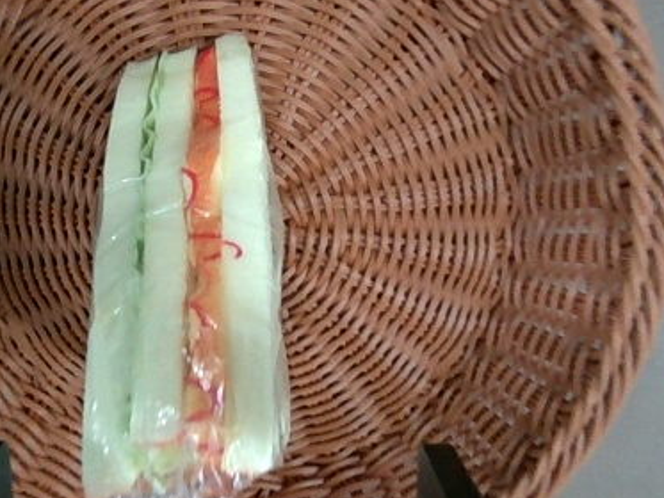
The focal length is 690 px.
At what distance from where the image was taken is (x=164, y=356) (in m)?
0.169

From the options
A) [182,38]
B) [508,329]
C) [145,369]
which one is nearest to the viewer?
[145,369]

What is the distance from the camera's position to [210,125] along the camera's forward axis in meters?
0.198

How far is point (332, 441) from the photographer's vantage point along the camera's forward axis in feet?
0.938

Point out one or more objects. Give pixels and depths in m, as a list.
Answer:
- sandwich (187, 294): 0.176 m
- basket (445, 29): 0.259 m

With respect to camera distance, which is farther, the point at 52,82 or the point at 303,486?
the point at 303,486

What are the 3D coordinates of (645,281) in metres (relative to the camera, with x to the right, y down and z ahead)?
(0.103, 0.011, 0.238)

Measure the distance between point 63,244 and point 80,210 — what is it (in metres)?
0.015

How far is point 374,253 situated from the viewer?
0.275 metres

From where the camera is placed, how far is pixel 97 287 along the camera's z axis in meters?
0.185

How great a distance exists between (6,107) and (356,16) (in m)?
0.139

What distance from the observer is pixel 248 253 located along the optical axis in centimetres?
18.4

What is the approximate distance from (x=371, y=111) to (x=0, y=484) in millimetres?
181

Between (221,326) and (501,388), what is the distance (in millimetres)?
137

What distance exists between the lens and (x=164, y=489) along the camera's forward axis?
162mm

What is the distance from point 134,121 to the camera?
203mm

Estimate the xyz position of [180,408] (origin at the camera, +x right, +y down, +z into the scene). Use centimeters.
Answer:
(-3.7, 3.8, 16.5)
